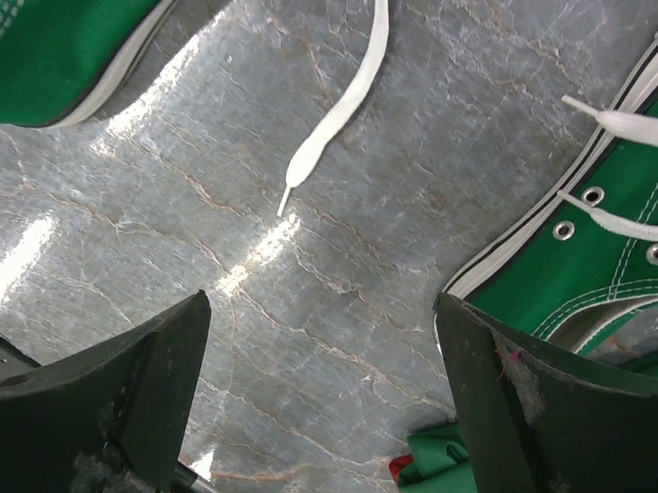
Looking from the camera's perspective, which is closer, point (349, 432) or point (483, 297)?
point (483, 297)

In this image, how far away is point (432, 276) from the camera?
226 mm

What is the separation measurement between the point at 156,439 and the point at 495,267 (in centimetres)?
16.2

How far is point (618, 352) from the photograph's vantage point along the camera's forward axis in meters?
0.239

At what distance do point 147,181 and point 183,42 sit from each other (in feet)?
0.233

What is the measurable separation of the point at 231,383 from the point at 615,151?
24.1 cm

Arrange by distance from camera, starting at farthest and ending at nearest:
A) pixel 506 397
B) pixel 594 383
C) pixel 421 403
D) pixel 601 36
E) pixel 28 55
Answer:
pixel 421 403 > pixel 601 36 > pixel 28 55 > pixel 506 397 > pixel 594 383

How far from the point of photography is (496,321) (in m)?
0.112

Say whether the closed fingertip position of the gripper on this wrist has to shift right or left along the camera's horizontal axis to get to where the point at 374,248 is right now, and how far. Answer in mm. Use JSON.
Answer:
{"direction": "right", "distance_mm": 28}

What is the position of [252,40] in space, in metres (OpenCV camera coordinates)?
(-0.035, -0.095, 0.184)

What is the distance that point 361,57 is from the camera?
185mm

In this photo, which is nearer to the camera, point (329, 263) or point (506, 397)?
point (506, 397)

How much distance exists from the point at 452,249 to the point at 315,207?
78mm

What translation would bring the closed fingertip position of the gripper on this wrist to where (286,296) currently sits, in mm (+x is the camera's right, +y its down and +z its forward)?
(-22, 8, 84)

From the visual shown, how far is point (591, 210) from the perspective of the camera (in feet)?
0.534

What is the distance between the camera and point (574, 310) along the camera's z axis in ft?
0.560

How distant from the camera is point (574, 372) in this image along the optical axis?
7.5 cm

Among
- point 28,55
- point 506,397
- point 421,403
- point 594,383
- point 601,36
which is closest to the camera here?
point 594,383

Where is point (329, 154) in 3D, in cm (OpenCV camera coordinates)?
(0.1, -4.7, 20.2)

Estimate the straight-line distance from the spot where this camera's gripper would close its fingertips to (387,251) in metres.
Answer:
0.082

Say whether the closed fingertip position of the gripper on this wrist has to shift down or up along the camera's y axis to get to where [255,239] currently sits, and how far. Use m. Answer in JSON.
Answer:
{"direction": "up", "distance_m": 0.025}

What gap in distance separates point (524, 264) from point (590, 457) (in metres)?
0.132

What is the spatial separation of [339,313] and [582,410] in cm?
17.6

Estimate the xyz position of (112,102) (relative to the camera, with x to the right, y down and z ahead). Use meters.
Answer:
(-0.106, -0.071, 0.196)

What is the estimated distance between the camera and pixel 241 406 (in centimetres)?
26.5

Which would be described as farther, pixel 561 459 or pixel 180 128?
pixel 180 128

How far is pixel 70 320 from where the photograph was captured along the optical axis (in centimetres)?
24.4
